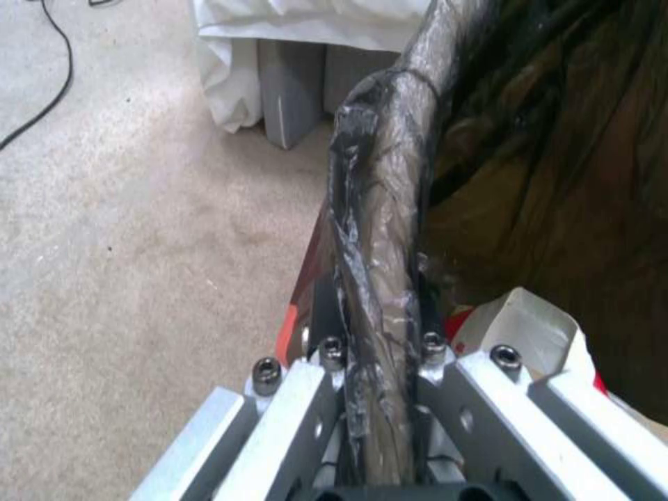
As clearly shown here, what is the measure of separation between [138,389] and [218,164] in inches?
13.01

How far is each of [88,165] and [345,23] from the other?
1.627ft

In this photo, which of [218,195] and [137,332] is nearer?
[137,332]

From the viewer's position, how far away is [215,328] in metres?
0.443

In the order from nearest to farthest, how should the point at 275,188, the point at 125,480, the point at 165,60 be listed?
1. the point at 125,480
2. the point at 275,188
3. the point at 165,60

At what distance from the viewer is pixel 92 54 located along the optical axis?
824mm

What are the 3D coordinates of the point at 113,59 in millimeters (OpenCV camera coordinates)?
(-532, -352, 817)

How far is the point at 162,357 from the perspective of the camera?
1.374ft

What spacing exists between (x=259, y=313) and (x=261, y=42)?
1.061 ft

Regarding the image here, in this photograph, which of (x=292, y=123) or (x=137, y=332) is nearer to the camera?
(x=137, y=332)

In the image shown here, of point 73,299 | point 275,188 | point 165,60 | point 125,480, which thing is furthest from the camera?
point 165,60

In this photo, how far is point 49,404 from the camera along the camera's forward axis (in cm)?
38.3

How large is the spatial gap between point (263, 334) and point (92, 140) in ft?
1.601

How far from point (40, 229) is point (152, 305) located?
231mm

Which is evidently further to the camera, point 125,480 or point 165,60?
point 165,60

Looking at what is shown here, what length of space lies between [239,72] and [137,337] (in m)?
0.344

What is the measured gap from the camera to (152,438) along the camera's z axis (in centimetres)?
37.0

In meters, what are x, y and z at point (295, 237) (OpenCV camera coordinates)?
(-0.059, -0.017, 0.535)

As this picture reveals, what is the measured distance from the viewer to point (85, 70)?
782 mm

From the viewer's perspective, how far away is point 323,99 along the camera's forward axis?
672 mm

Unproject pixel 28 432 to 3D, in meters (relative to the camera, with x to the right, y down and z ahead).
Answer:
(-0.332, 0.148, 0.367)

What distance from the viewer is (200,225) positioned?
538 millimetres

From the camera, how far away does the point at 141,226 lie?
1.749 ft
